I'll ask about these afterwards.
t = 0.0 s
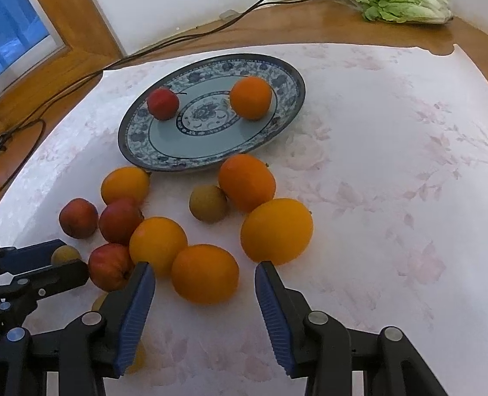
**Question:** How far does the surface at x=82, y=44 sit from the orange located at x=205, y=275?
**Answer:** Estimated: 54.4 centimeters.

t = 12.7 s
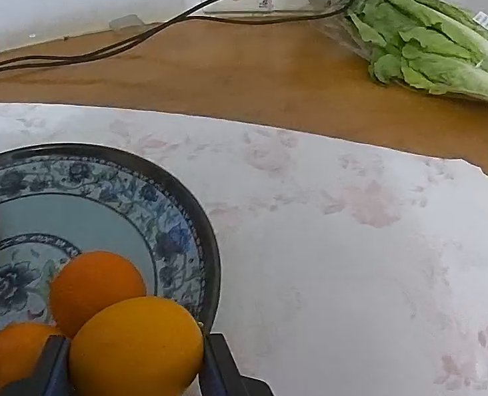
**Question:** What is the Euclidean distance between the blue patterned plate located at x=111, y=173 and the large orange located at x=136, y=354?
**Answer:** Roughly 13.0 centimeters in a straight line.

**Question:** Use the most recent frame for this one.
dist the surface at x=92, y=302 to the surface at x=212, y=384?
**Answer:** About 5.4 centimeters, straight-line.

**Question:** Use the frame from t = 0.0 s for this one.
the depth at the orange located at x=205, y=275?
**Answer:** 12.3 centimeters, roughly.

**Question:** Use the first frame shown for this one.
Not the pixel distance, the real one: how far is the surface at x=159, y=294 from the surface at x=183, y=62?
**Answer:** About 33.7 centimeters apart.

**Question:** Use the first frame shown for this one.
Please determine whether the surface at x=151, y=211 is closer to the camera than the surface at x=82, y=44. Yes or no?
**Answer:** yes

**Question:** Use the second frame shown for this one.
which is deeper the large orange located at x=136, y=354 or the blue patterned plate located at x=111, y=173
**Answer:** The blue patterned plate is further away.

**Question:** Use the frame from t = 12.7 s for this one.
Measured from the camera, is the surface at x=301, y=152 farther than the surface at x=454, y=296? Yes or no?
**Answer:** yes

